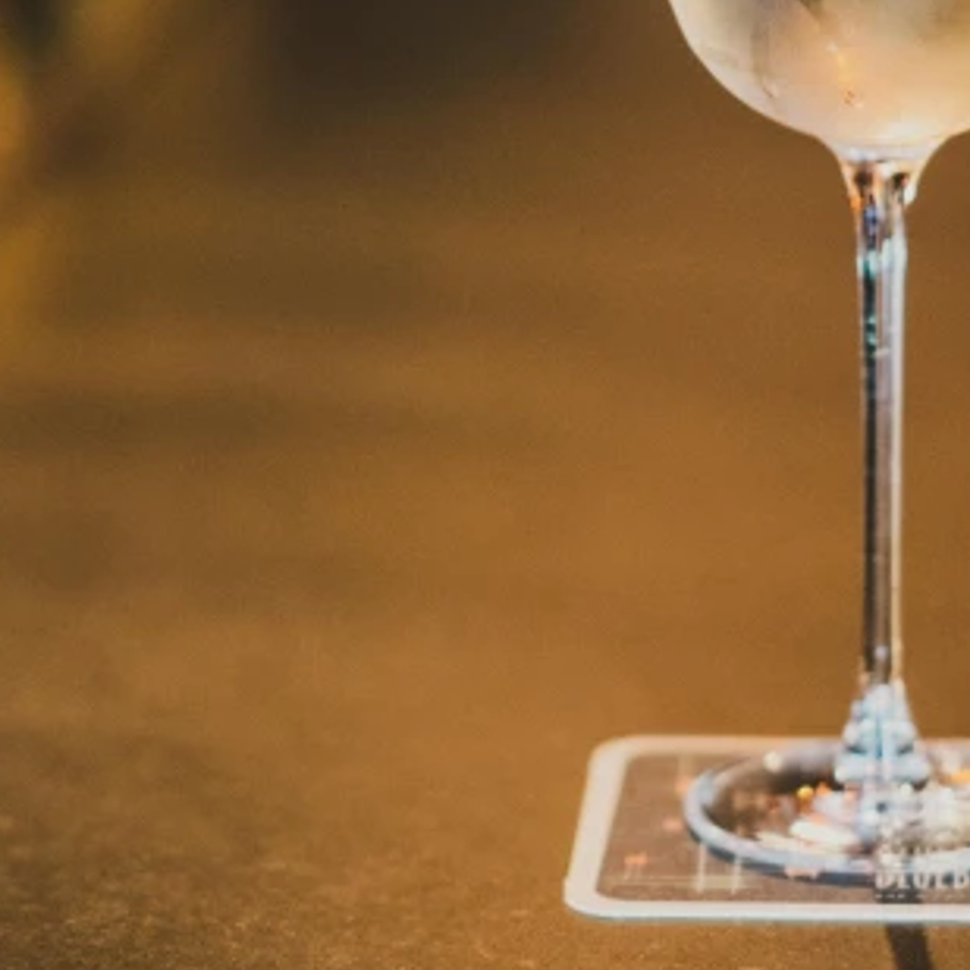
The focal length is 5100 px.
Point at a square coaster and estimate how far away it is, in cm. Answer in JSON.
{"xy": [720, 886], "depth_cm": 85.2}
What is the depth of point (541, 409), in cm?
111.1
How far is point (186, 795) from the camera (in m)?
0.898
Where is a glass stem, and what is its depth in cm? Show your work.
Position in the image: (880, 497)
Endpoints: (874, 836), (880, 158)
Size in pixels = √((880 − 874)² + (836 − 158)²) = 678 px
True size ≈ 11.6 cm
Distance = focal length × true size / size in pixels = 5100 × 11.6 / 678 = 87.3 cm
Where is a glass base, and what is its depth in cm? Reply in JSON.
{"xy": [880, 814], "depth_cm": 87.4}
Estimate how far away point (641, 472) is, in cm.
106.9
